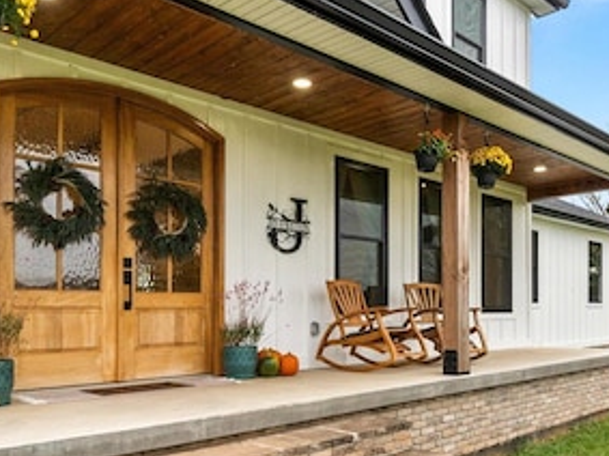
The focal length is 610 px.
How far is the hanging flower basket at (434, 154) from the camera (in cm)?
468.9
